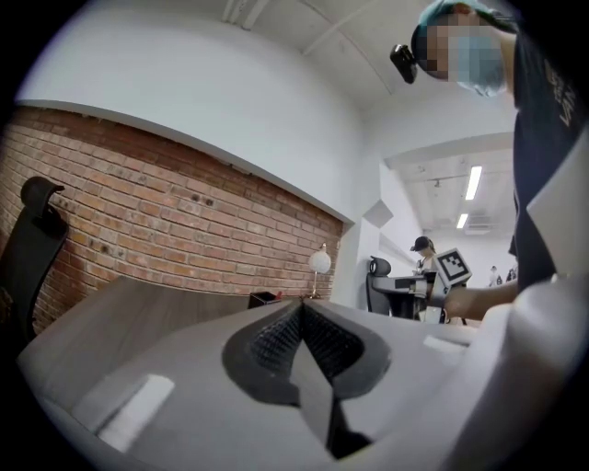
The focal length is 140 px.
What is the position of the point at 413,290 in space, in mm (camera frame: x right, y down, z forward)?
(217, 103, 199)

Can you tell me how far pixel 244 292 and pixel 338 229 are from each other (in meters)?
0.928

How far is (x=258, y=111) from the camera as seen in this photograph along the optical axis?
24.57 inches

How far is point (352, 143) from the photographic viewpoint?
3.974 feet

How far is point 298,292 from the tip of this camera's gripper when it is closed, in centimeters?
92.7

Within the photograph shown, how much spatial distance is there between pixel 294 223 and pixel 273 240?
19.4cm

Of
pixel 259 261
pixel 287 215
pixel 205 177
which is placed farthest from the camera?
pixel 287 215

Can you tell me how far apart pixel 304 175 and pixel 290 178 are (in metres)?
0.113

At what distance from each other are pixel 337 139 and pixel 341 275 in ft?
3.918

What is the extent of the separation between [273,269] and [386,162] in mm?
1516

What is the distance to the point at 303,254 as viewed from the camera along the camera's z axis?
0.988m

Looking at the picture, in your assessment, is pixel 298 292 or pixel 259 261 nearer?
pixel 259 261

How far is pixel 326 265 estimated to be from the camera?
0.788 meters

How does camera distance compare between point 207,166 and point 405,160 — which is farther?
point 405,160

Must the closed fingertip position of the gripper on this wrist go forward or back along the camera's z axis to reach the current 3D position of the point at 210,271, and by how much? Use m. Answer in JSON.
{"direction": "forward", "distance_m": 0.516}

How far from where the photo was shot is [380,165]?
110.3 centimetres

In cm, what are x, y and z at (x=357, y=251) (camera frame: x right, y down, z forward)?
(51.3, 14.4, 108.8)

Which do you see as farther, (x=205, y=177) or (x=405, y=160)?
(x=405, y=160)

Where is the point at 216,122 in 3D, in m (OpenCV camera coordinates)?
(-0.376, -0.534, 0.503)

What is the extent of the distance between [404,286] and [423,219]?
16.799 ft

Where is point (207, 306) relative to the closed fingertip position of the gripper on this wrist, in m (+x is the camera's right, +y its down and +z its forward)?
(-0.372, 0.247, 0.369)

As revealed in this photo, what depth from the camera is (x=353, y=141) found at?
48.42 inches

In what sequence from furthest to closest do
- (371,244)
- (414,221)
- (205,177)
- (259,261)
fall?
(414,221), (371,244), (259,261), (205,177)

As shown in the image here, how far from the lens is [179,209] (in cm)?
54.0

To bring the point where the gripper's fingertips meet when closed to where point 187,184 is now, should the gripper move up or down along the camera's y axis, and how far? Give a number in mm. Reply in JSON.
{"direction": "up", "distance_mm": 298}

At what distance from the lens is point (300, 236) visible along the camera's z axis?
0.974 metres

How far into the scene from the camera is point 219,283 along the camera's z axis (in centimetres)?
65.0
